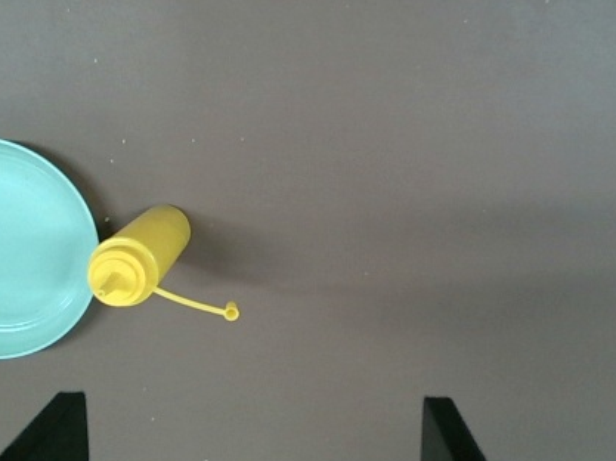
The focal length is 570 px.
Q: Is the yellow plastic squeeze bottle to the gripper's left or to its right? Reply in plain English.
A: Left, judging by the image.
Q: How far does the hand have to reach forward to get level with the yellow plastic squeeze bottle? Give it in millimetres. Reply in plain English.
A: It's 209 mm.
